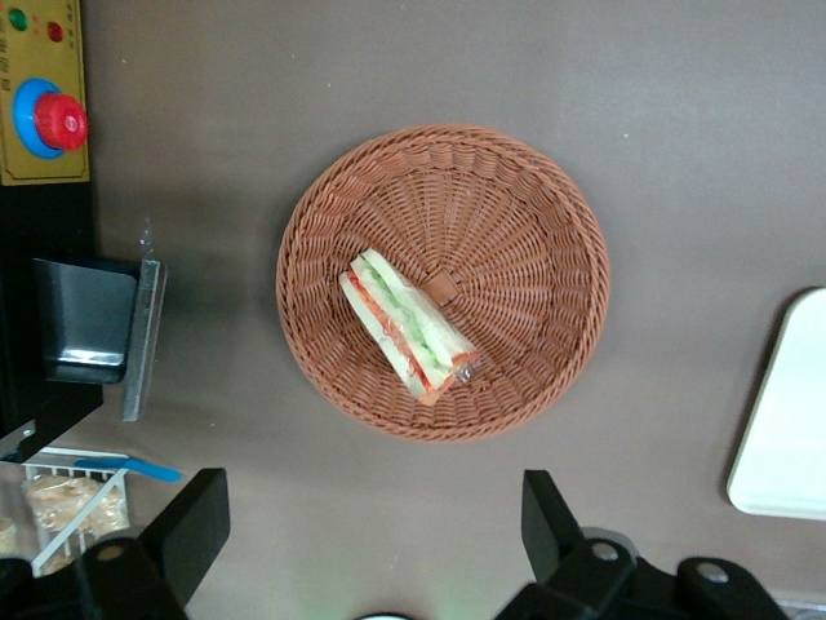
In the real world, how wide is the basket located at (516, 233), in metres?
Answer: approx. 0.293 m
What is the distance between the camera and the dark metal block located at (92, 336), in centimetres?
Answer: approx. 45.0 cm
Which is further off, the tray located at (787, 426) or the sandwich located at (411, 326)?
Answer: the tray
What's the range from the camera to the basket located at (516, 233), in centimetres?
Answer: approx. 46.5 cm
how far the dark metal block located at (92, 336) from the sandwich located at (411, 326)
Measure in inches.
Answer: approx. 11.4 in
